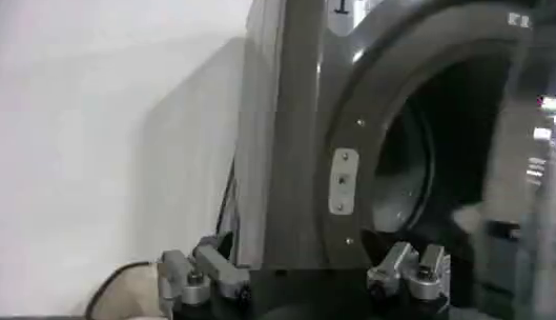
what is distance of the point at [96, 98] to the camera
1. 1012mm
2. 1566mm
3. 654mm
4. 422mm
1.
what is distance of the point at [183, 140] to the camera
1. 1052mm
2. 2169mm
1.
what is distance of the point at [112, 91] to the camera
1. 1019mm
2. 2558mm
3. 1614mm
1.
